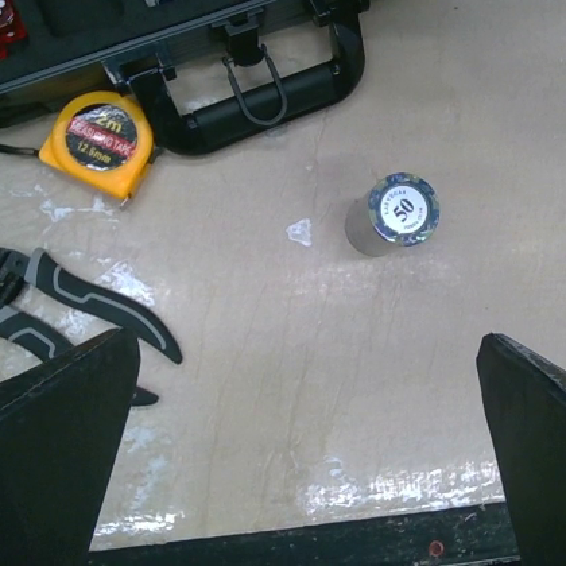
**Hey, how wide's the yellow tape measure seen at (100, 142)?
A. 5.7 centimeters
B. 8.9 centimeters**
A

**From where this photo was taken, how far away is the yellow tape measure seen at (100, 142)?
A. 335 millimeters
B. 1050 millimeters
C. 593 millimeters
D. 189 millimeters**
A

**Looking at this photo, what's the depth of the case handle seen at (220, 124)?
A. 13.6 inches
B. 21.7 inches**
A

